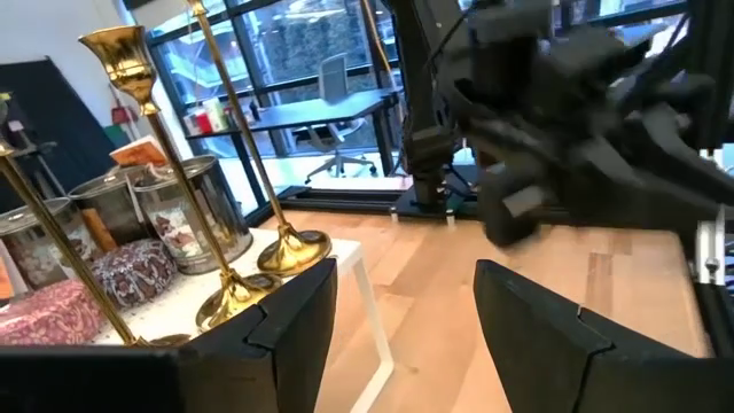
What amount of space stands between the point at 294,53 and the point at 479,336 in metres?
3.916

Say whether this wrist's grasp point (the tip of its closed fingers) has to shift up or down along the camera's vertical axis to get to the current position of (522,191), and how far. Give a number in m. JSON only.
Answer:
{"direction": "up", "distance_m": 0.031}

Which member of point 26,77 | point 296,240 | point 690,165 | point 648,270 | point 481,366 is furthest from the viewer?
point 26,77

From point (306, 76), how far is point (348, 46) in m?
0.550

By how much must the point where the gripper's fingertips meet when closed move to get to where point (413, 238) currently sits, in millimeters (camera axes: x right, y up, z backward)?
(61, -27, -507)

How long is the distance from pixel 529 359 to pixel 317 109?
2.620 metres

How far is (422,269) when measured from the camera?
533 mm

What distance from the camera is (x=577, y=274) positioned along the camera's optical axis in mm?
455

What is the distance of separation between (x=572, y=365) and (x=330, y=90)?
3.293 meters

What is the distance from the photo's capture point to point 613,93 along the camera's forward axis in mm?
240

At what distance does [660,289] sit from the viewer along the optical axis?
40.6cm

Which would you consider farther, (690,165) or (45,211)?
(690,165)

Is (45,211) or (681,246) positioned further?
(681,246)

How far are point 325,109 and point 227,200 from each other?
2.248 m

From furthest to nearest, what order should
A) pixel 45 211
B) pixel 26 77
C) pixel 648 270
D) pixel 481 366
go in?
pixel 26 77 > pixel 648 270 > pixel 481 366 > pixel 45 211

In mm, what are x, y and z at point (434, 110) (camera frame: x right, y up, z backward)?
(97, 152, -567)

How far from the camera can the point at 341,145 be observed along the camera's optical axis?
3.665 metres

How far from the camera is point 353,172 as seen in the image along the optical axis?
3517mm

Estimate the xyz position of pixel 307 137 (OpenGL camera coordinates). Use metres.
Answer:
(-0.584, 0.683, -3.468)

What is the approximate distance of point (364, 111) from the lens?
6.987ft

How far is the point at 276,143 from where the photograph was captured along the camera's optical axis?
13.053 ft

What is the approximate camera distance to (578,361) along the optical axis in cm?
6.1

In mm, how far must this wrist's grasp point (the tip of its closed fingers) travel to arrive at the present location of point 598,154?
186

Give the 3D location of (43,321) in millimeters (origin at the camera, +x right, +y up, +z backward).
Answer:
(-230, -78, -258)

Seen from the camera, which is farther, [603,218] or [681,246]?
[681,246]

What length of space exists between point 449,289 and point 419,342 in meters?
0.095

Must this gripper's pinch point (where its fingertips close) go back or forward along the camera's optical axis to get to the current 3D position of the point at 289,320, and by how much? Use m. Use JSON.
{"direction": "back", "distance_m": 0.042}
